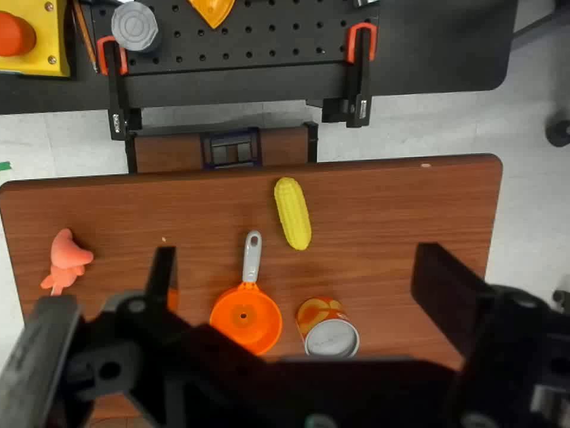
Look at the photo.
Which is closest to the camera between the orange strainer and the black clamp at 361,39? The black clamp.
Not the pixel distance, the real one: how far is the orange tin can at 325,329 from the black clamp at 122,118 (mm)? 341 millimeters.
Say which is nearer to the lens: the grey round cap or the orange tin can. The grey round cap.
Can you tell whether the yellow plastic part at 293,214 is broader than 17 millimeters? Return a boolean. True
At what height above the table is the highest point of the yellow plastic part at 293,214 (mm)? 42 millimeters.
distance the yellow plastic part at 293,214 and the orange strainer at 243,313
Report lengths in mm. 159 millimeters.
